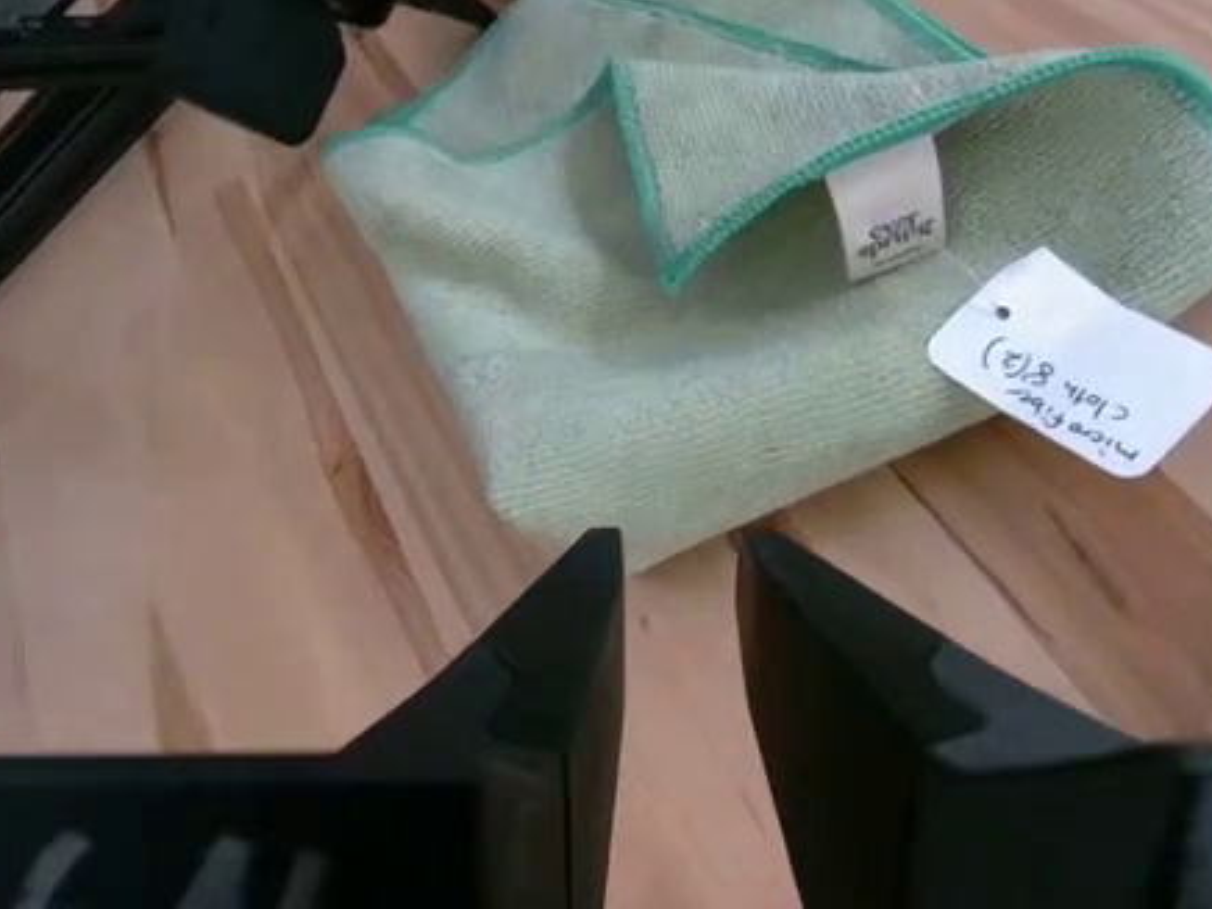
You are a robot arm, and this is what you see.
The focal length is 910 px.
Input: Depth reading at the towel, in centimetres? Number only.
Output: 26.1
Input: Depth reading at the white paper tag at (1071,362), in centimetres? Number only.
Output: 18.2
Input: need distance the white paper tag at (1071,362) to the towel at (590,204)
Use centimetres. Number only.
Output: 13.6
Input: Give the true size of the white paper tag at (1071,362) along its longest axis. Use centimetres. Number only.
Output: 4.9
